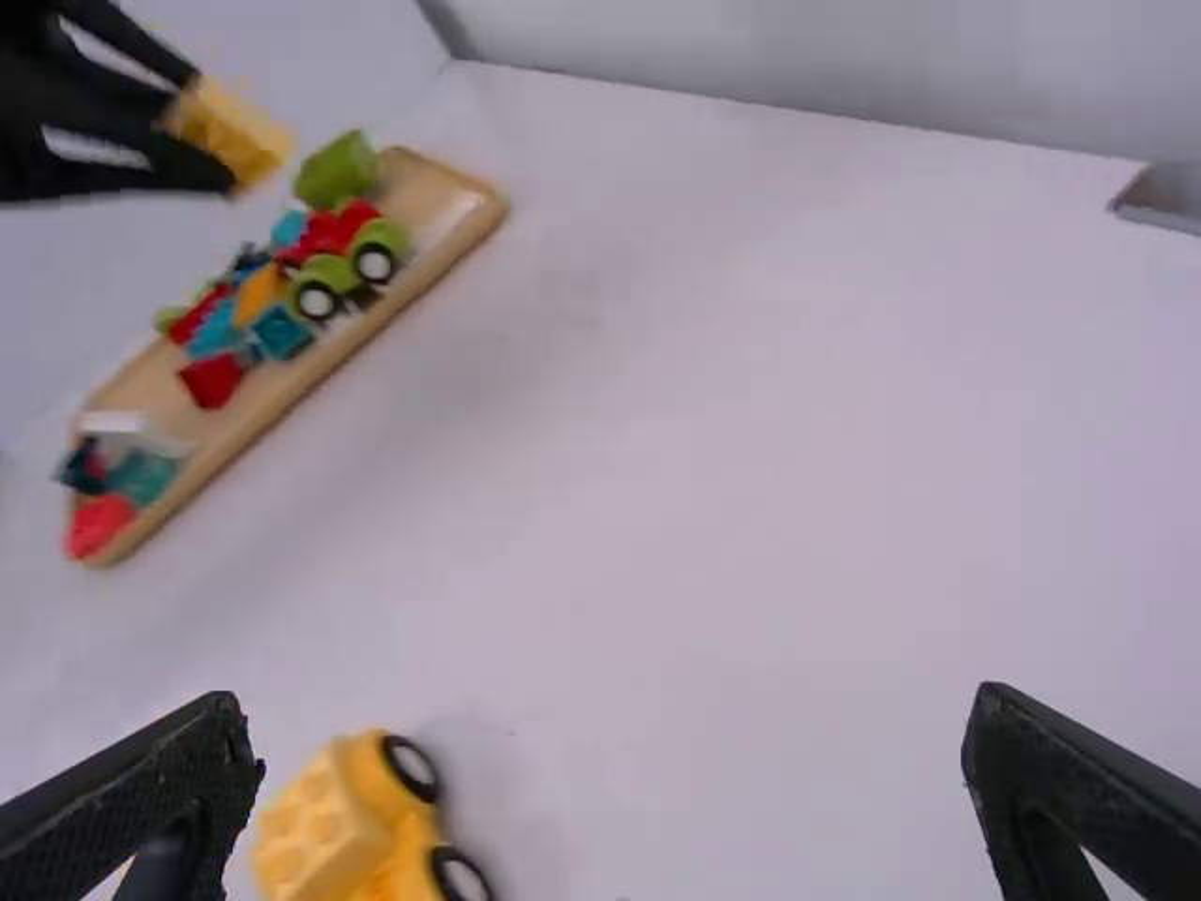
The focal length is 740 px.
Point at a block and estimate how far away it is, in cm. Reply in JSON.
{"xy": [207, 117], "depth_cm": 22.9}
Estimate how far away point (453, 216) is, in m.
0.511
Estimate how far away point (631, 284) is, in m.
0.389
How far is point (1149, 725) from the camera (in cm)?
17.8
